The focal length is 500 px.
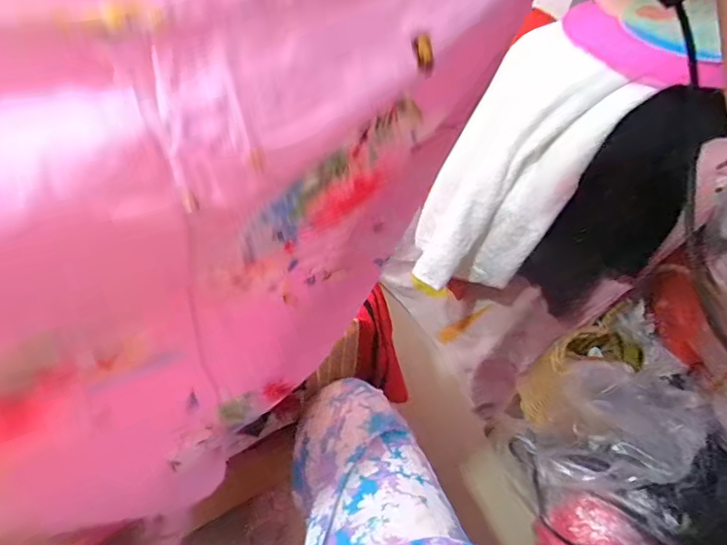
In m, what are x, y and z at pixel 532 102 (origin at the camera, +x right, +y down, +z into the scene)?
(0.216, -0.218, 0.685)

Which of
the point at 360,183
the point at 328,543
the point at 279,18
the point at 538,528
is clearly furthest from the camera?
the point at 538,528

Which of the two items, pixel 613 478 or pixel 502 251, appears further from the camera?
pixel 502 251

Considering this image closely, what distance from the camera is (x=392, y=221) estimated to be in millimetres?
387

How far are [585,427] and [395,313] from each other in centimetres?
68.0

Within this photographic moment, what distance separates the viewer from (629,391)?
0.730m

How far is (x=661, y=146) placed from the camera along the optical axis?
1.952 ft

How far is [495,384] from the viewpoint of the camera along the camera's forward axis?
44.93 inches

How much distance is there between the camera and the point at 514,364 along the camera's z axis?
1.081m

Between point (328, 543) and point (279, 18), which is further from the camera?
point (328, 543)

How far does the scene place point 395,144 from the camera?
324 mm

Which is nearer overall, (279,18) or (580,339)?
(279,18)

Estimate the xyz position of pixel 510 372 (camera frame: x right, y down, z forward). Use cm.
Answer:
(31.1, 21.4, 109.2)

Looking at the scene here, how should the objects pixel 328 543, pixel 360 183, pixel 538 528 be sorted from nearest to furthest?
pixel 360 183 → pixel 328 543 → pixel 538 528

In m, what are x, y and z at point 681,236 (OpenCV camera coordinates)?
(0.392, -0.043, 0.662)

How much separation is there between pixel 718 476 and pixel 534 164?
485mm

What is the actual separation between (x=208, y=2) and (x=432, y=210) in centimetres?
75.3

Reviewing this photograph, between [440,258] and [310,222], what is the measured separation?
52.9 centimetres

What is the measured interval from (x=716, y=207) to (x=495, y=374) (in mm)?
623

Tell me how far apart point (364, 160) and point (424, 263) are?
1.742 ft

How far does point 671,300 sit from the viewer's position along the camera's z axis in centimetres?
74.1

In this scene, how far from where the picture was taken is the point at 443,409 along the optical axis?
140.4 cm

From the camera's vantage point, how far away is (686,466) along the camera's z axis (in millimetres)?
709
